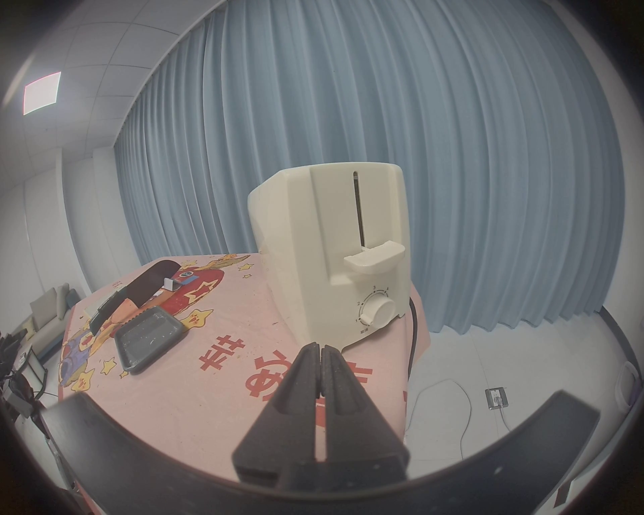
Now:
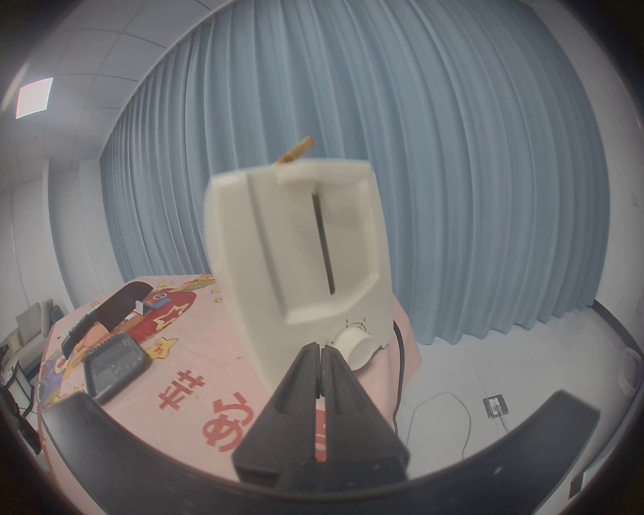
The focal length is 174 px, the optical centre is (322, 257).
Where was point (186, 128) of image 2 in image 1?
[204, 114]
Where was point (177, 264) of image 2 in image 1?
[196, 246]
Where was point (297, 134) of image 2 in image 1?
[317, 120]
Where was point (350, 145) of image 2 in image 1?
[370, 131]
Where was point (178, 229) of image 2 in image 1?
[197, 212]
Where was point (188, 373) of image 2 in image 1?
[228, 338]
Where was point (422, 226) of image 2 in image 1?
[438, 215]
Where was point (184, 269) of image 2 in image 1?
[202, 251]
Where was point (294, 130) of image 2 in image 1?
[314, 115]
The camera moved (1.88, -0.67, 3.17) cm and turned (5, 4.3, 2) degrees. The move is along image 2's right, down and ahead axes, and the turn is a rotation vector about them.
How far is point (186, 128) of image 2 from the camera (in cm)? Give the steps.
In image 1: (204, 114)
Lens distortion: too large to triangulate
Depth: about 81.8 cm
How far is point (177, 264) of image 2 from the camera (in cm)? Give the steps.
In image 1: (196, 246)
Lens distortion: too large to triangulate
Depth: about 129.6 cm
